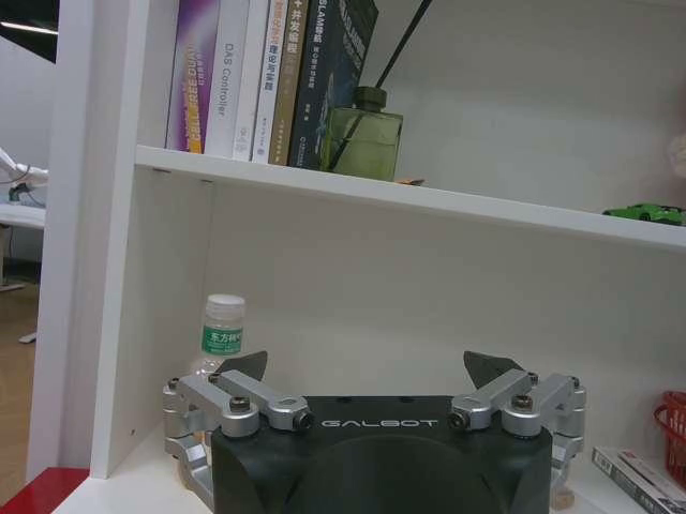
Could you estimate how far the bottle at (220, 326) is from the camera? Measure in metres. 0.378 m
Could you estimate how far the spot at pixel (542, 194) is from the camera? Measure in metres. 0.548 m
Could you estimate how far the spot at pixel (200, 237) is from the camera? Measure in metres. 0.534 m
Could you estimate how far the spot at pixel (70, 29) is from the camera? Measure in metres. 0.543 m
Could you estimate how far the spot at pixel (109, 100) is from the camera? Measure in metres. 0.558 m
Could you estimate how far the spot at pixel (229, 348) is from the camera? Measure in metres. 0.384 m
